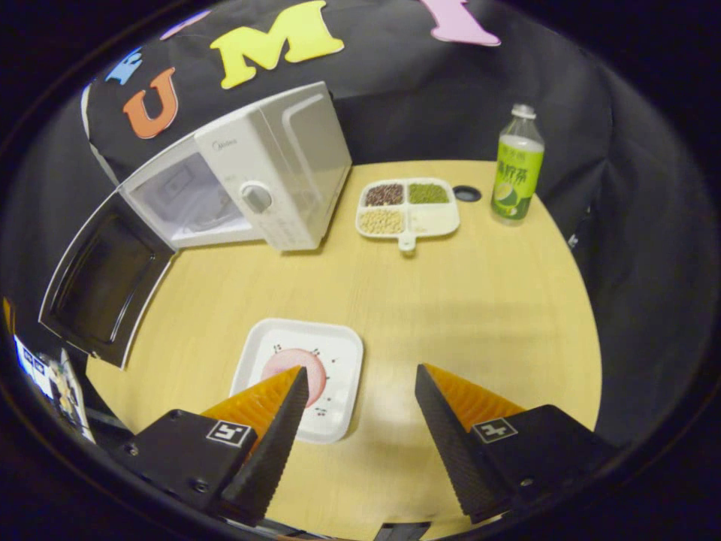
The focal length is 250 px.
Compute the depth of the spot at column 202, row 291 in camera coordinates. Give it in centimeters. The depth of the spot at column 202, row 291 is 37.3 centimeters.
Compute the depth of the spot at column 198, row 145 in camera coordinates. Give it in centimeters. The depth of the spot at column 198, row 145 is 18.3 centimeters.
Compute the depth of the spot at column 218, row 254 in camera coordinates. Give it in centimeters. The depth of the spot at column 218, row 254 is 42.8 centimeters.
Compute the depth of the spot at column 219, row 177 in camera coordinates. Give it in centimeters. The depth of the spot at column 219, row 177 is 23.1 centimeters.
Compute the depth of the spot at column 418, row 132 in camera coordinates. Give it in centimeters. The depth of the spot at column 418, row 132 is 45.5 centimeters.
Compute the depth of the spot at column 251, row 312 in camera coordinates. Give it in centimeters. The depth of the spot at column 251, row 312 is 31.8 centimeters.
